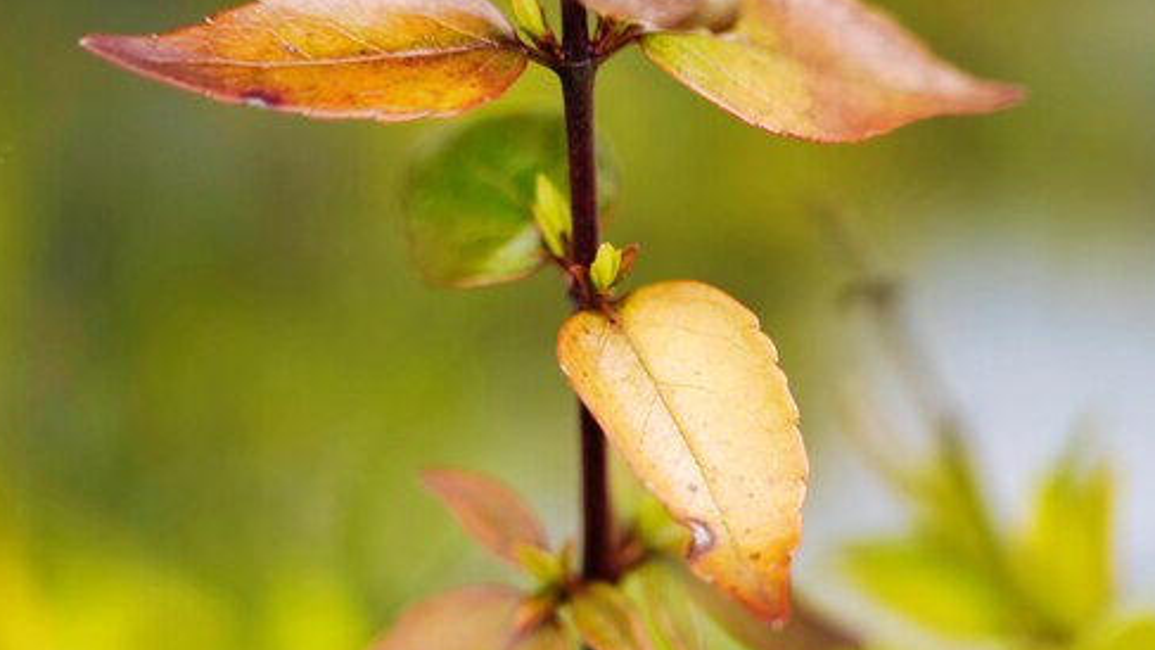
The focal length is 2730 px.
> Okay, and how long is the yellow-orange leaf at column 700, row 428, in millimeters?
I'd put the yellow-orange leaf at column 700, row 428 at 27 millimeters.
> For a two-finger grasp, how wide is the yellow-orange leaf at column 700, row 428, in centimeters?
Just about 1.4 centimeters.
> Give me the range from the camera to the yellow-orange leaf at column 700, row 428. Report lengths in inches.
Depth: 8.4 inches.
